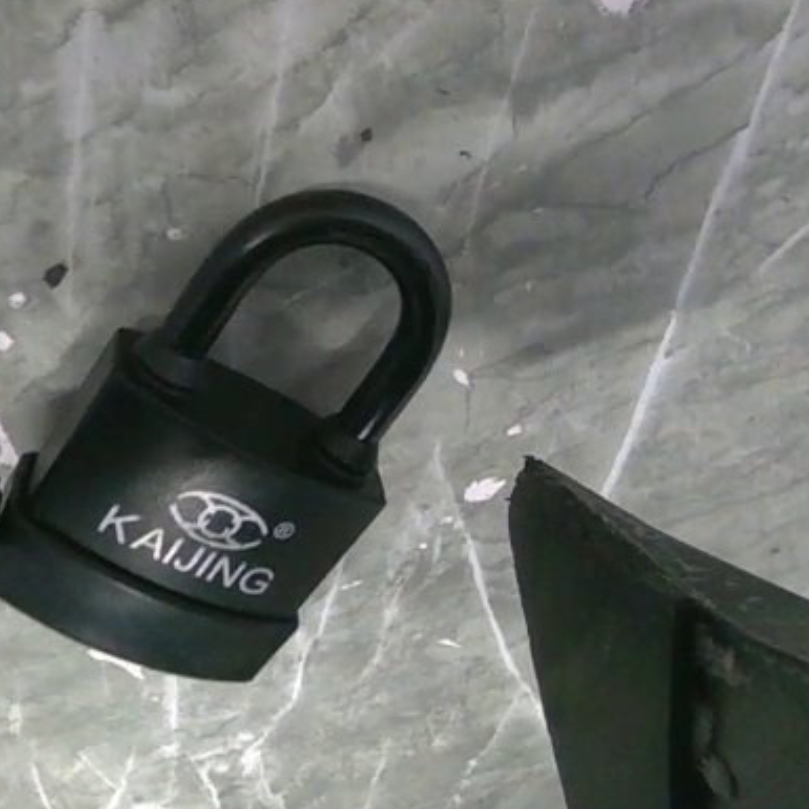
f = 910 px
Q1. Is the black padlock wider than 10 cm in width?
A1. No.

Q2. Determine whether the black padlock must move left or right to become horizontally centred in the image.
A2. right

